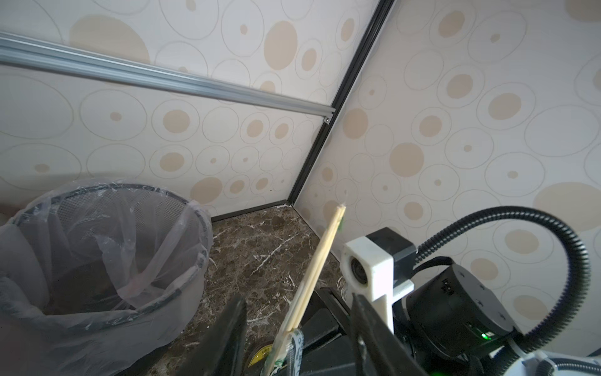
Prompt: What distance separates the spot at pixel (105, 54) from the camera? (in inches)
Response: I'd say 14.1 in.

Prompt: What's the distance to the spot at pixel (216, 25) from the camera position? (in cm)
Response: Maybe 43.5 cm.

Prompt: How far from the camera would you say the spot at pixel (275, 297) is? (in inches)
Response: Depth: 24.4 in.

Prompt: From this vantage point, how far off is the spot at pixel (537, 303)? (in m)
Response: It's roughly 0.520 m from the lens.

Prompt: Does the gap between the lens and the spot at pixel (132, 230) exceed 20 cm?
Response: Yes

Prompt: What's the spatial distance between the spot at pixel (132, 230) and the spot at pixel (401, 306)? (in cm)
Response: About 46.6 cm.

